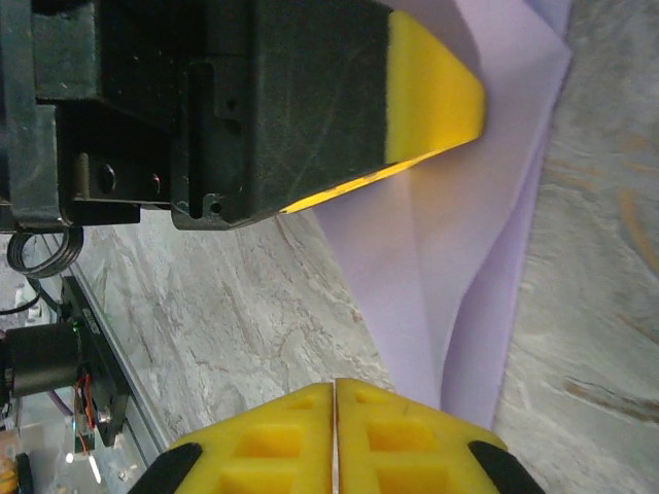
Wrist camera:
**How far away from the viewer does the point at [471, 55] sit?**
~12.0 centimetres

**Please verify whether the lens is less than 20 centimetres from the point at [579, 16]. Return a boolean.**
True

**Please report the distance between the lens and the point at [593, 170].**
~9.8 centimetres

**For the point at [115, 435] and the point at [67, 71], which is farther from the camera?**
The point at [115, 435]

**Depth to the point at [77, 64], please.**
~7.0 centimetres

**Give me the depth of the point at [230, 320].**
~21.8 centimetres

